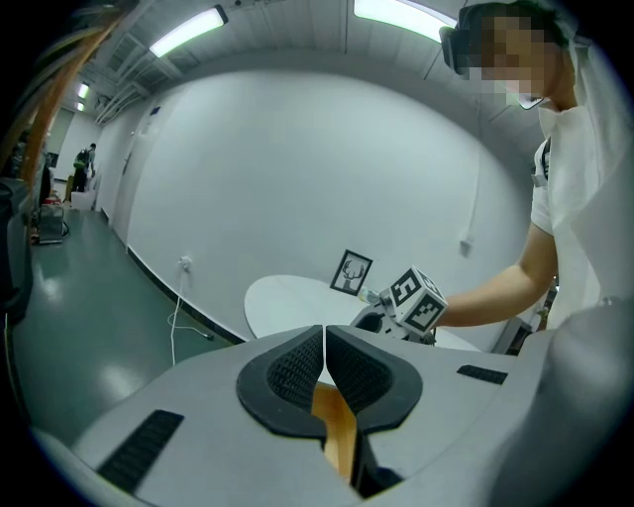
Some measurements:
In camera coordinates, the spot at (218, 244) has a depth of 0.86 m.
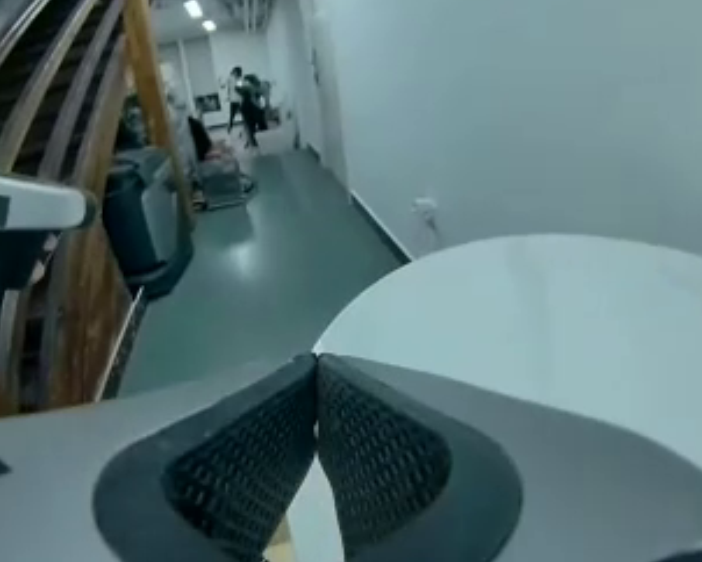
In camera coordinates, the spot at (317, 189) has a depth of 2.76 m.
